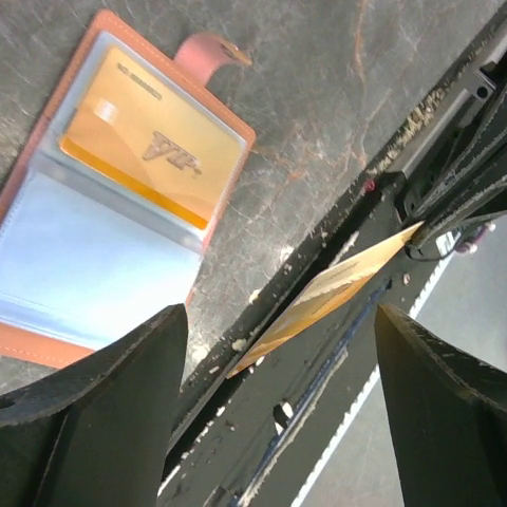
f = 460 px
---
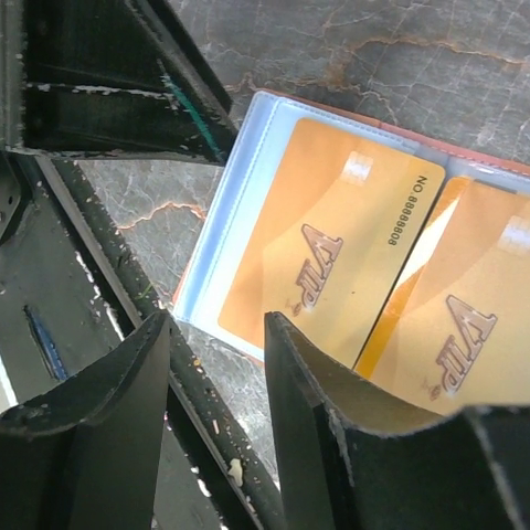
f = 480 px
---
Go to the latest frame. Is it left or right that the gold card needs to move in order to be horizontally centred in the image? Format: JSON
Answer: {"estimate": "left"}
